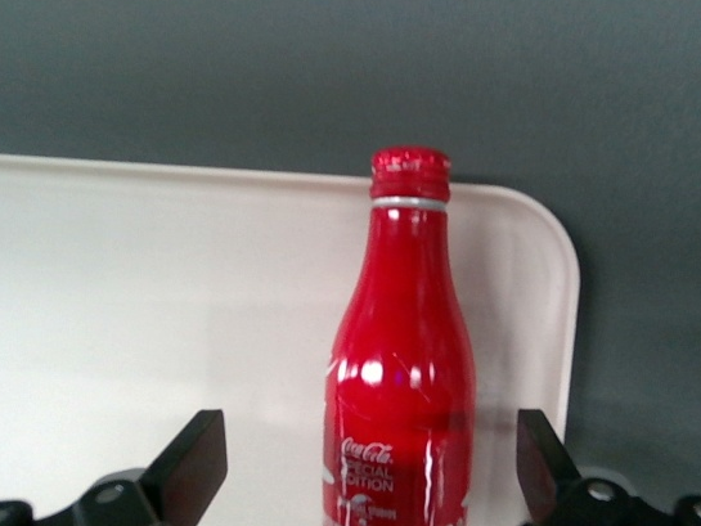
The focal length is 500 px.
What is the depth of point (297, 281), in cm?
21.6
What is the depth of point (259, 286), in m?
0.220
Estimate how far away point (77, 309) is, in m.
0.238
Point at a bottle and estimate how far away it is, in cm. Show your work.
Pixel: (400, 365)
Endpoints: (332, 356), (472, 363)
Size in the image = √((472 - 332)² + (363 - 356)²) = 140 px
Actual size ≈ 4.8 cm
Distance = focal length · actual size / size in the image = 500 · 4.8 / 140 = 17.1 cm
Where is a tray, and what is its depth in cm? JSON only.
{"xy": [161, 287], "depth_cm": 23.0}
